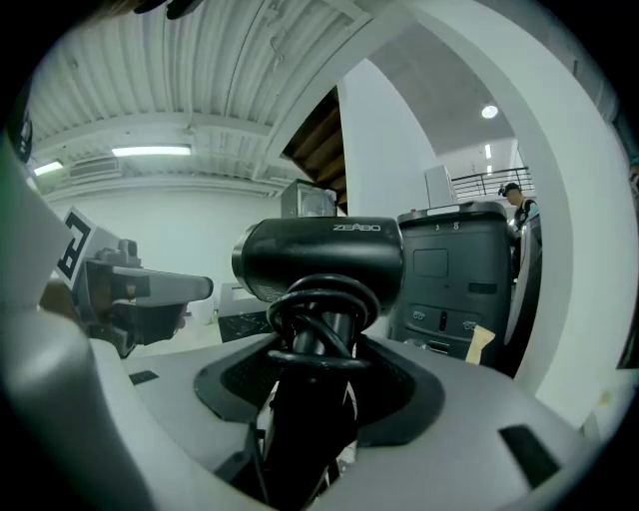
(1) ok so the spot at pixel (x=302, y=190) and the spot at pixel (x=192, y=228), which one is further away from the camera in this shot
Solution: The spot at pixel (x=192, y=228) is the farther one.
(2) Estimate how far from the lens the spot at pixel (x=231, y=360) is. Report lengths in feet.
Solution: 0.2 ft.
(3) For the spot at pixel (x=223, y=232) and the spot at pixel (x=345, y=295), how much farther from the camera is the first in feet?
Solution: My estimate is 8.2 ft.
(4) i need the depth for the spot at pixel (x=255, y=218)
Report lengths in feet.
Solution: I'd estimate 9.7 ft.
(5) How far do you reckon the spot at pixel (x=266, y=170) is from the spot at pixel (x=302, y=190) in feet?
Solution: 4.4 ft or so.
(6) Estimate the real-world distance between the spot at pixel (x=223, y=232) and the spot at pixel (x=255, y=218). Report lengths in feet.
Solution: The distance is about 2.3 ft.
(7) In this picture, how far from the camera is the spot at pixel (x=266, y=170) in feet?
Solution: It's roughly 7.7 ft from the lens.
